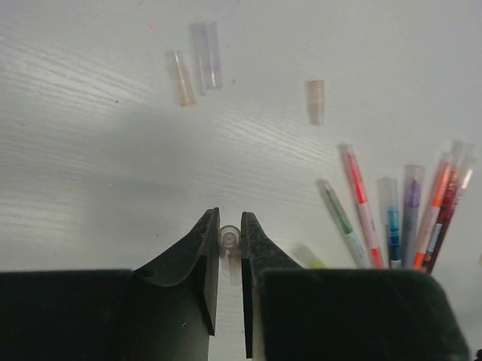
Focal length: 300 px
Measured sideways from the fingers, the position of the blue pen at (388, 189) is 138 mm to the right.
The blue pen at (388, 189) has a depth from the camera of 266 mm.
